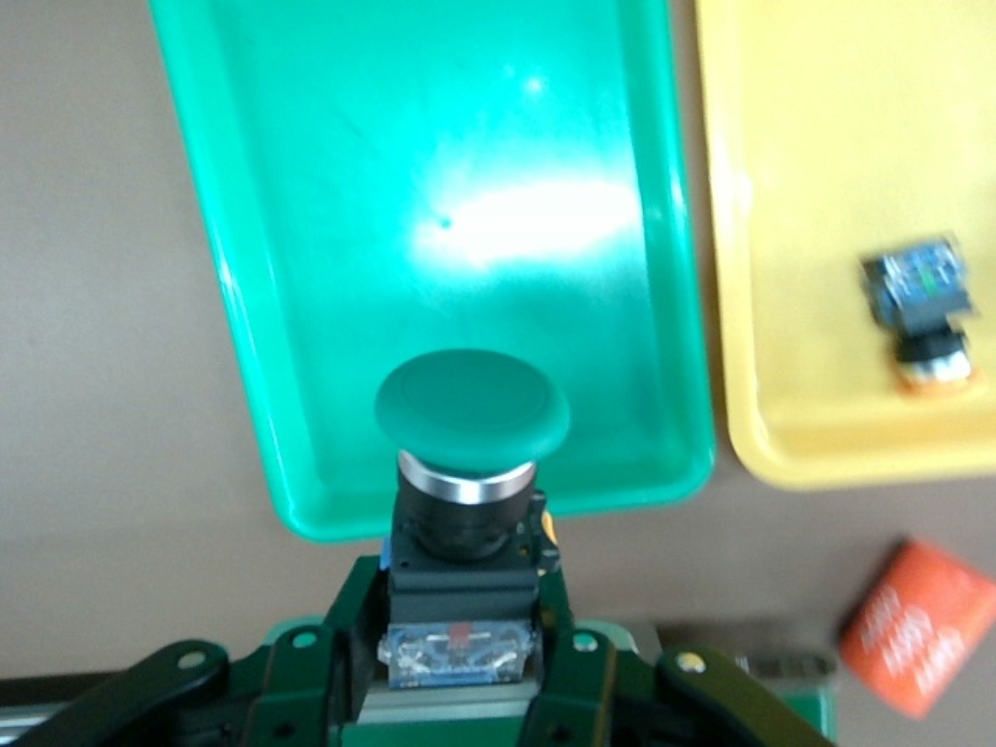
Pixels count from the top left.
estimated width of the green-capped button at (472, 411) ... 41 mm
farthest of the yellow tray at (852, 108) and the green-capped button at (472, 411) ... the yellow tray
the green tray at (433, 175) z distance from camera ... 326 mm
